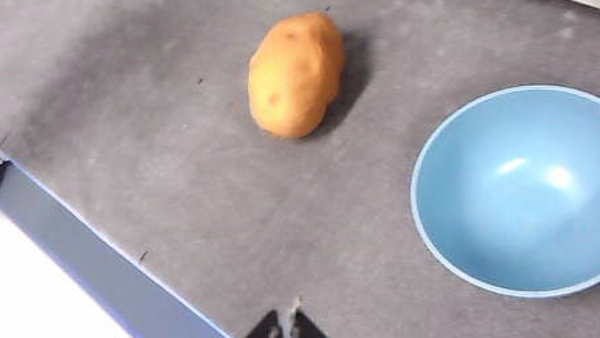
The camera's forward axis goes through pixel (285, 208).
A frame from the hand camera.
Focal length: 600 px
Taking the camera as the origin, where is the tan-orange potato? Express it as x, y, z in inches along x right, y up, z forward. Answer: (0.3, 3.7, 16.4)
